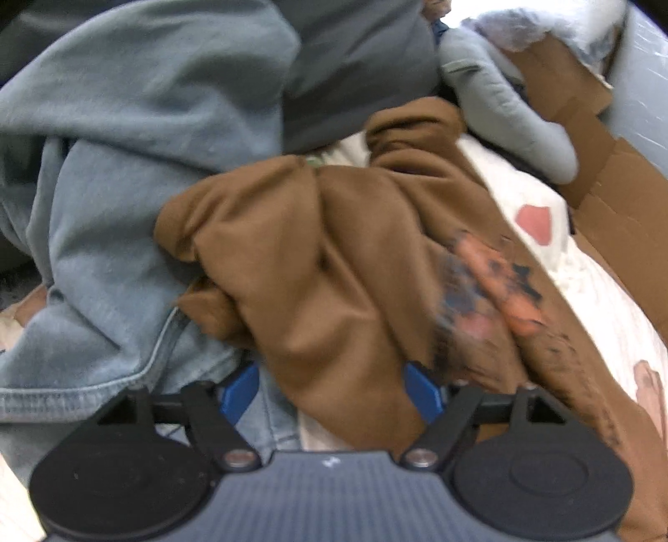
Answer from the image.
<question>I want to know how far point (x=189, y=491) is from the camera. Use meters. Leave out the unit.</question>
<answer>0.043</answer>
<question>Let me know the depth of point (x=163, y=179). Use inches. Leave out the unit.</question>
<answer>6.1</answer>
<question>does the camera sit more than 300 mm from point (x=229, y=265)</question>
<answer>no</answer>
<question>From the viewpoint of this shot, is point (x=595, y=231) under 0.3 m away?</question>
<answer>no</answer>
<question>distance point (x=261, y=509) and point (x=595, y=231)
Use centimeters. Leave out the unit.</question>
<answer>63.5</answer>
